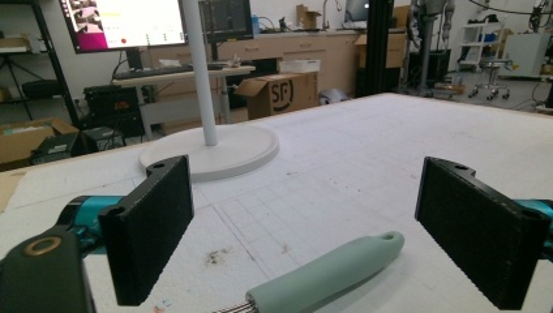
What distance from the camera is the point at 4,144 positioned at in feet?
5.781

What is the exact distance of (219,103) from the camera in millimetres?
2145

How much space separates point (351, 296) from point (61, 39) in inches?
129.26

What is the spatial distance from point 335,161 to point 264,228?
170mm

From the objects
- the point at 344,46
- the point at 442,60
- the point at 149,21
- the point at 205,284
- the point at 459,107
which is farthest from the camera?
the point at 442,60

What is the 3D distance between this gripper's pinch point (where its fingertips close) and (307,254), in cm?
13.1

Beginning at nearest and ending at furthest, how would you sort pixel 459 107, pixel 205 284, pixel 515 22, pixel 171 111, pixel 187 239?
pixel 205 284 → pixel 187 239 → pixel 459 107 → pixel 171 111 → pixel 515 22

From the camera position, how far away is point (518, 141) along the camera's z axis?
0.414 meters

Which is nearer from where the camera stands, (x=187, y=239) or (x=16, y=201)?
(x=187, y=239)

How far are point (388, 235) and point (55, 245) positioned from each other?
208mm

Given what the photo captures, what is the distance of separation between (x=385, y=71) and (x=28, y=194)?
158.5 centimetres

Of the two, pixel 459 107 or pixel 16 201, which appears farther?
pixel 459 107

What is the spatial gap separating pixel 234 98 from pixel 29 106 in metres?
1.854

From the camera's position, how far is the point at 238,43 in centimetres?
270.8

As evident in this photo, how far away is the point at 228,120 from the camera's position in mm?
2225

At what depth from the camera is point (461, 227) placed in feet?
0.255

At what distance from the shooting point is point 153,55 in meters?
2.440

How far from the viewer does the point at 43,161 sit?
136.5 cm

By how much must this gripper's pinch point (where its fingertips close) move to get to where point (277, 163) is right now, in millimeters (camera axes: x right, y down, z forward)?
(-9, 3, 274)

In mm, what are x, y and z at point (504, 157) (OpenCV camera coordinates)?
(297, 1, 367)

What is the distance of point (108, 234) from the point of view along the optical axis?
0.201 ft

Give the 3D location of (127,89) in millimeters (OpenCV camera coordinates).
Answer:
(-1405, -630, 2645)

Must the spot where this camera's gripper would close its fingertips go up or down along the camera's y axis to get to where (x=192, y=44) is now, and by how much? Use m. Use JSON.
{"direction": "up", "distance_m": 0.159}

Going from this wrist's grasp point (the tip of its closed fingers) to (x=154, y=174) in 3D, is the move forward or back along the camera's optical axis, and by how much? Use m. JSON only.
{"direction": "back", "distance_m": 0.031}

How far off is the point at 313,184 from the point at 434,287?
163 mm

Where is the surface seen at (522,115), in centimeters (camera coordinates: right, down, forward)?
(46.3, -7.7, 52.9)

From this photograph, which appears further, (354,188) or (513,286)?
(354,188)
